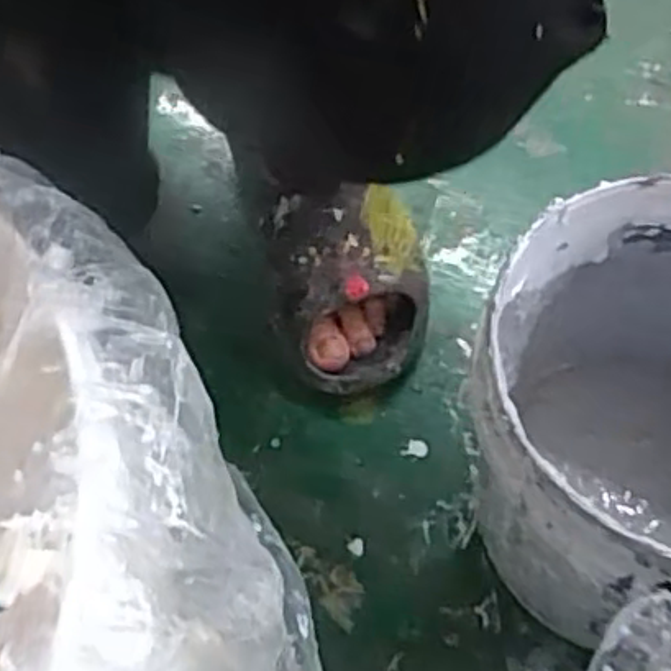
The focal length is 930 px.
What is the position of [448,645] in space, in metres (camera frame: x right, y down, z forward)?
(0.068, 0.185, 0.575)

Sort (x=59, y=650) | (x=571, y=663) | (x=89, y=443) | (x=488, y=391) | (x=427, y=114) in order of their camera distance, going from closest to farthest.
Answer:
1. (x=59, y=650)
2. (x=89, y=443)
3. (x=427, y=114)
4. (x=488, y=391)
5. (x=571, y=663)

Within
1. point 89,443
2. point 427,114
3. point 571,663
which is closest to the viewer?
point 89,443

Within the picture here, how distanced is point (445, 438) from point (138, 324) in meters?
0.413

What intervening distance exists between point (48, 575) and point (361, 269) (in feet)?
1.496

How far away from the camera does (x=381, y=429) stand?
64.4cm

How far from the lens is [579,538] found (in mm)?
414

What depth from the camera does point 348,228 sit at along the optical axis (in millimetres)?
650

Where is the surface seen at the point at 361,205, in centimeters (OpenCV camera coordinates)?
(1.9, -9.4, 65.8)

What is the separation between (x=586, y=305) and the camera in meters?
0.647

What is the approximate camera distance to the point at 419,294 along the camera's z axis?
0.660m

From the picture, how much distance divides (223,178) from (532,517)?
1.428ft

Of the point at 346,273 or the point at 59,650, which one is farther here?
the point at 346,273

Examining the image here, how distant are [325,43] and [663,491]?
0.443 m

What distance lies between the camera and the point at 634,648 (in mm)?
252

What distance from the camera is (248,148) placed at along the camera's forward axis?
0.260 meters

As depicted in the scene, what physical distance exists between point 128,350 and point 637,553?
0.249 meters

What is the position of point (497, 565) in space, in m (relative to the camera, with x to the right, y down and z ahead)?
(0.102, 0.142, 0.592)

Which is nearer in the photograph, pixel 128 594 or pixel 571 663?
pixel 128 594

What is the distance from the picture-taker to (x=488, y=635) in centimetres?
57.7

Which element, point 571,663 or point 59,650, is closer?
point 59,650

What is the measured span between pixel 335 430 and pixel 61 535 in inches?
16.78

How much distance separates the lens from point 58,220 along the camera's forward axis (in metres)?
0.256
